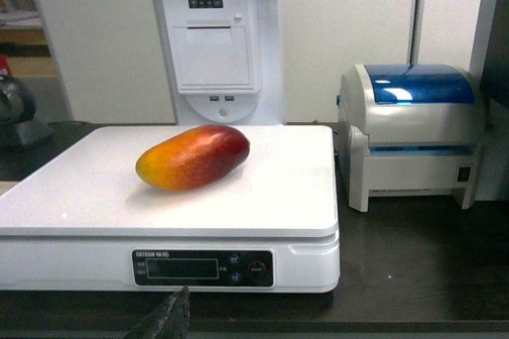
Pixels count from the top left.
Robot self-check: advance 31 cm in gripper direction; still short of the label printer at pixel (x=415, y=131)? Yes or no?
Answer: yes
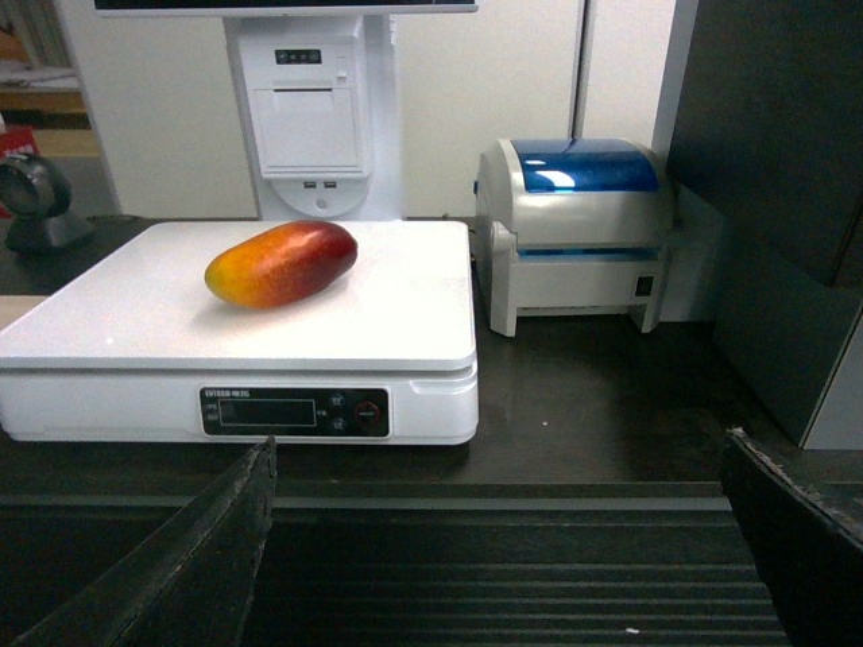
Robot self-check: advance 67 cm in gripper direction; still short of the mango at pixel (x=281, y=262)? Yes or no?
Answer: no
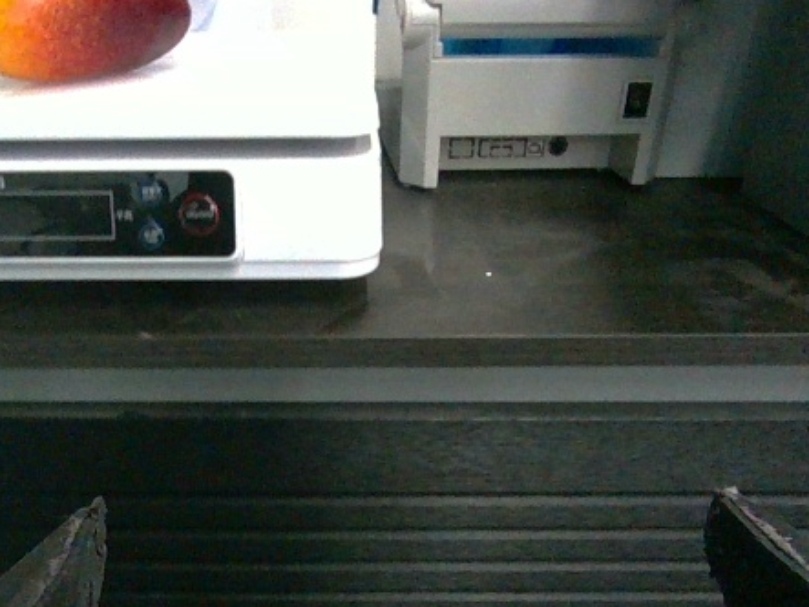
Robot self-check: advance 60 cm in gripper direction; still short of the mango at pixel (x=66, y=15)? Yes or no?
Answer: no
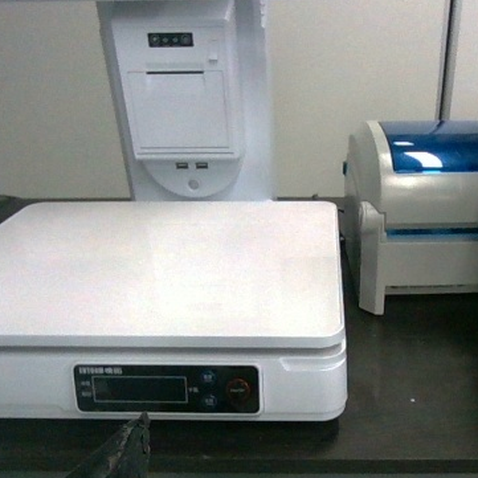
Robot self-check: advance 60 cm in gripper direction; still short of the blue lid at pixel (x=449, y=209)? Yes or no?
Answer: no
